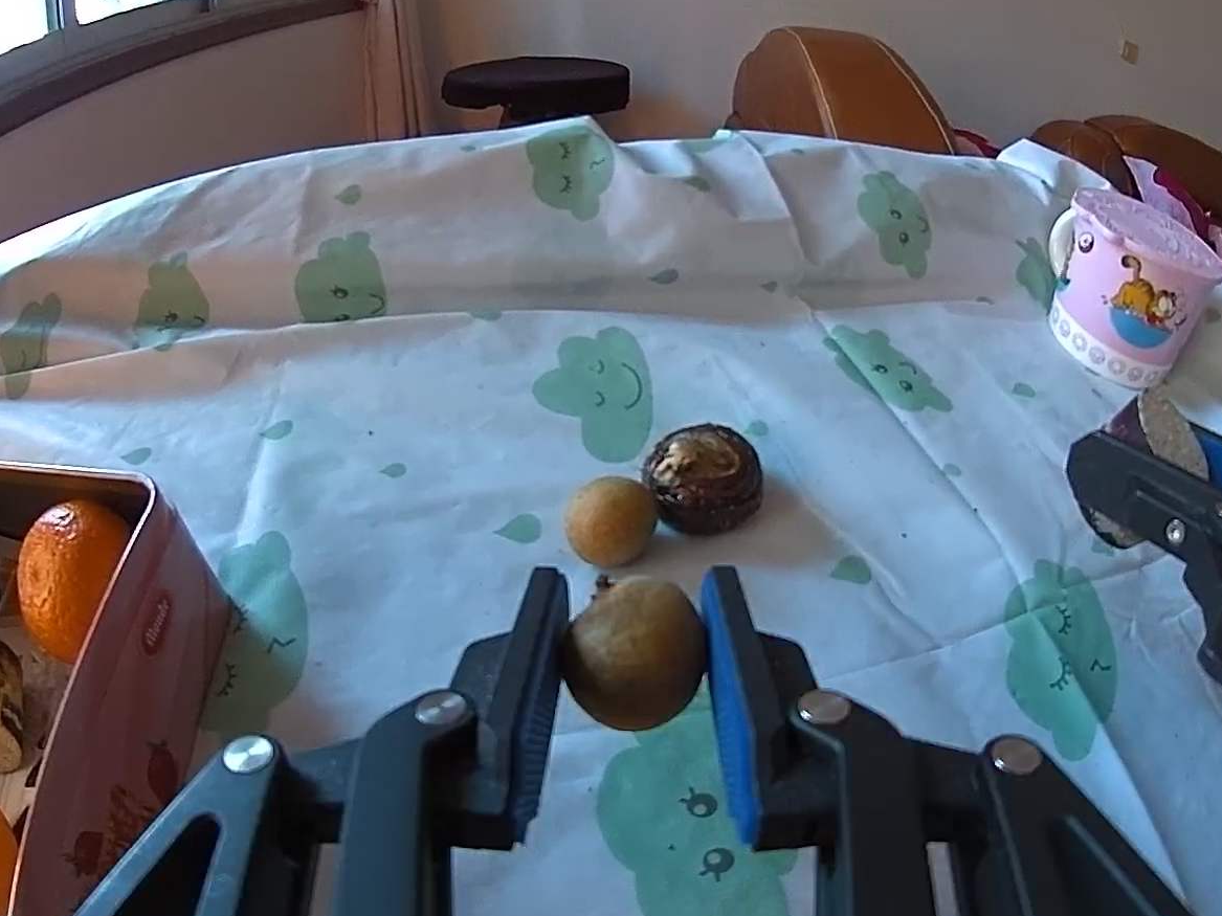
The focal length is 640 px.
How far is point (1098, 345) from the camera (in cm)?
27.9
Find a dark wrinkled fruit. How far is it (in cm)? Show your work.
Pixel: (701, 476)
Edges: (683, 429), (727, 529)
Size in pixels = √((727 − 683)² + (529 − 429)²) = 109 px
Real size ≈ 3.3 cm
Distance = focal length × real size ÷ size in pixels = 640 × 3.3 ÷ 109 = 19.4 cm
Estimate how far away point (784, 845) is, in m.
0.07
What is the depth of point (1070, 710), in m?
0.14
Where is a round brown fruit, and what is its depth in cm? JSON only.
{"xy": [637, 651], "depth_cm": 10.0}
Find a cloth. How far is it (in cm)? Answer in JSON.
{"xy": [369, 363], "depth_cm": 24.2}
